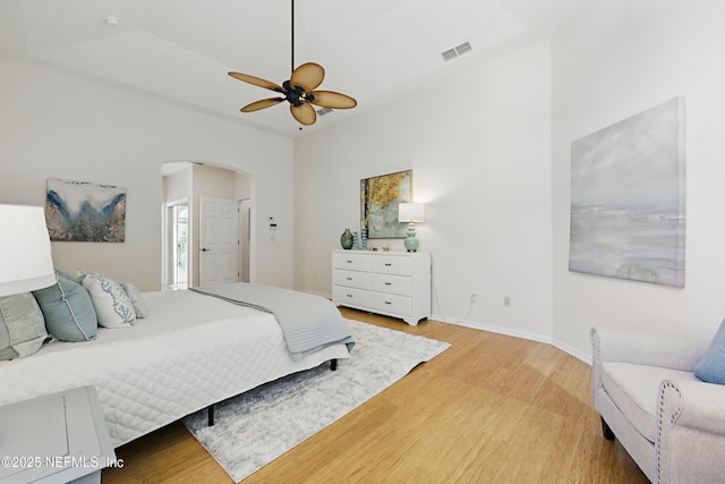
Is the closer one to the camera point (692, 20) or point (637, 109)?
point (692, 20)

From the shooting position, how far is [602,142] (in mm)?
2545

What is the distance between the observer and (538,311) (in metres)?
3.29

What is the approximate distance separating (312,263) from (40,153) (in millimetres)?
3879

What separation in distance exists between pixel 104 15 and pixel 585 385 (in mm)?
5351

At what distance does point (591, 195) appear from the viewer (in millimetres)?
2627

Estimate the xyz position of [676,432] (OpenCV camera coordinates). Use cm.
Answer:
(111, 68, 109)

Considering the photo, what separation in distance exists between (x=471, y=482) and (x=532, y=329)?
234 centimetres

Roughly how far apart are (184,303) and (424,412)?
2.02 m

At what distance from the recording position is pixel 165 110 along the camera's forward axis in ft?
14.6

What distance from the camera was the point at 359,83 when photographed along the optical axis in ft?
13.8

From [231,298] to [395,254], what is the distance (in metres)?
2.10

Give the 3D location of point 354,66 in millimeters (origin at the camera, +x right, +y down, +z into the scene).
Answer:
(-108, -2236, 3910)

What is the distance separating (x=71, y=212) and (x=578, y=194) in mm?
5546

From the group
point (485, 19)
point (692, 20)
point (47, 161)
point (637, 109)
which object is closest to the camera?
point (692, 20)

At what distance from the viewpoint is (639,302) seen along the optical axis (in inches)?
88.0

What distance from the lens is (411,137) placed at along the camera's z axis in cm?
440

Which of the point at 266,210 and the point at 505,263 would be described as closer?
the point at 505,263

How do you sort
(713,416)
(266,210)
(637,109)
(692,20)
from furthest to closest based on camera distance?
(266,210) > (637,109) > (692,20) > (713,416)

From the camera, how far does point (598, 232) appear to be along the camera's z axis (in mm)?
2555

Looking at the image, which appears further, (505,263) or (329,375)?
(505,263)

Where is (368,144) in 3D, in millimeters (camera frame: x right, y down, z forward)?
(101, -1576, 4965)

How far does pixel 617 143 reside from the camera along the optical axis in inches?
94.6
